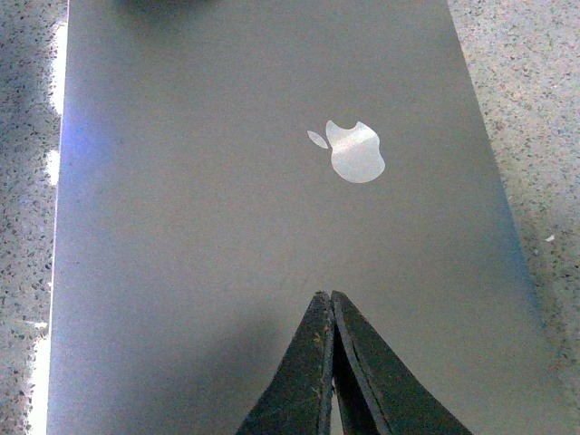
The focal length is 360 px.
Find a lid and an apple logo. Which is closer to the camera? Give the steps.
Lid: at (227, 227), depth ≈ 16.9 cm
Apple logo: at (355, 152), depth ≈ 20.2 cm
Compare the depths: 16.9 < 20.2
Closer to the camera: lid
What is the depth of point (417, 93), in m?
0.221
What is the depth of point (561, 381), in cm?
18.0
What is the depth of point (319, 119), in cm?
20.6
